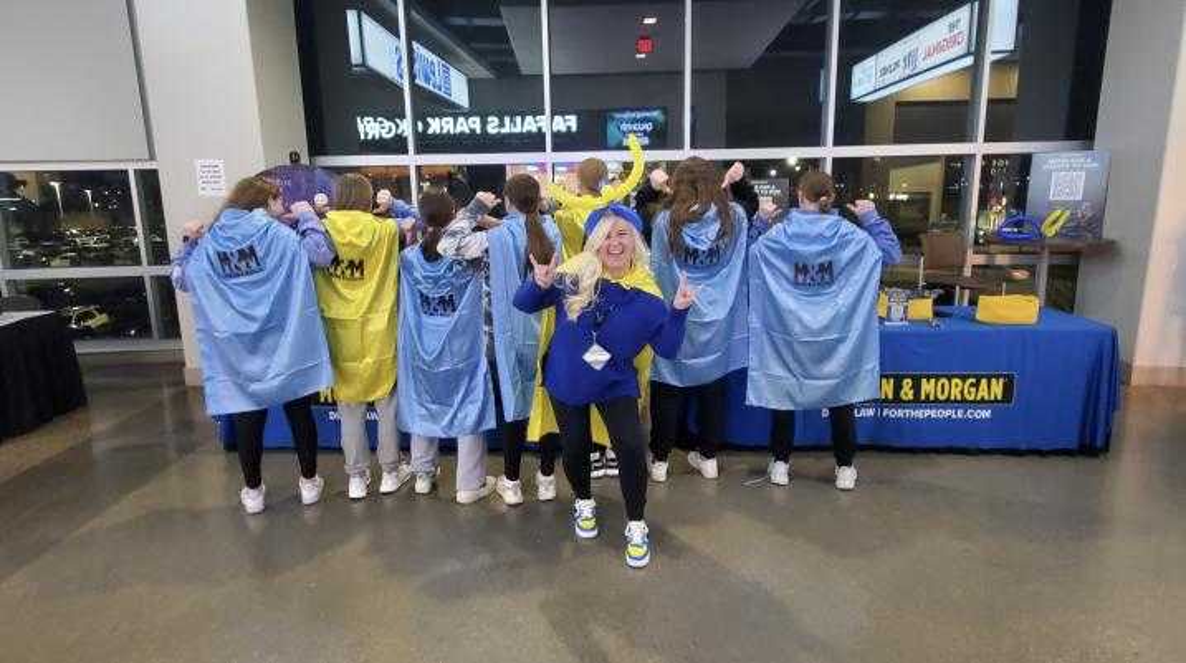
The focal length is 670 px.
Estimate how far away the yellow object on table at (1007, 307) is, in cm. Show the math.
Opposite edges: (975, 309), (1040, 309)
Real span ≈ 32.5 cm
Apparent span = 1040 - 975 = 65 px
Depth = focal length × real span / apparent span = 670 × 32.5 / 65 = 335.0 cm
